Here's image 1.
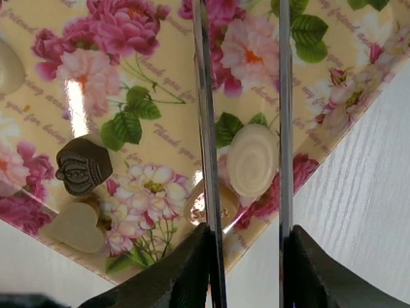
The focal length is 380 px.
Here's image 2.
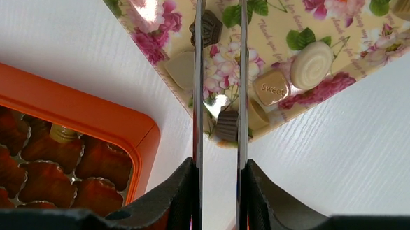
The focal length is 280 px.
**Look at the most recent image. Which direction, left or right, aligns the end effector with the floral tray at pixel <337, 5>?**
right

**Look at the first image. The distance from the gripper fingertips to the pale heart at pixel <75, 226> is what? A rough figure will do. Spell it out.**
one hundred five millimetres

